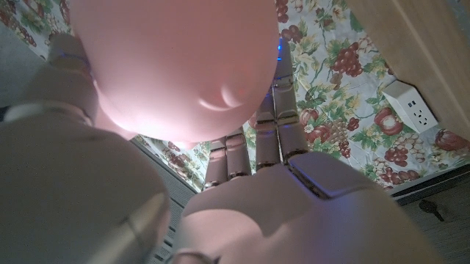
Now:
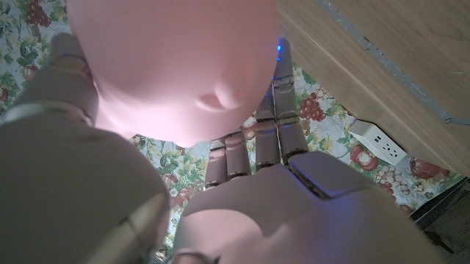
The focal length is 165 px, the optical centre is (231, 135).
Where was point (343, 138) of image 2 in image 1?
[373, 98]
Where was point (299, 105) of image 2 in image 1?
[336, 55]
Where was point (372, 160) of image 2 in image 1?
[397, 125]
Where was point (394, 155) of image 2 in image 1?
[423, 123]
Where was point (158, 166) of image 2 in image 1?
hidden
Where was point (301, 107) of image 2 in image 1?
[337, 58]
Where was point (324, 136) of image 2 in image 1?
[354, 93]
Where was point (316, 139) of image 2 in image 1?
[343, 96]
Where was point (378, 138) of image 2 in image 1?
[413, 103]
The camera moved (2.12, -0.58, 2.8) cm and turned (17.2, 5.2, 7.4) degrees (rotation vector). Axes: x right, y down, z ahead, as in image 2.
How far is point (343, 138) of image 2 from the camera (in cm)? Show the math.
Same point in image 1: (373, 98)
Lens distortion: small
Corrected for the turn = (373, 98) rotated by (-17.2, -5.2, -7.4) degrees = (342, 134)
Parallax in y = 134 - 138 = -4 px, too small to triangulate
Depth ≈ 54.9 cm
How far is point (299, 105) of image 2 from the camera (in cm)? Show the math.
Same point in image 1: (336, 55)
Lens distortion: small, but non-square pixels can throw off triangulation
Depth ≈ 52.7 cm
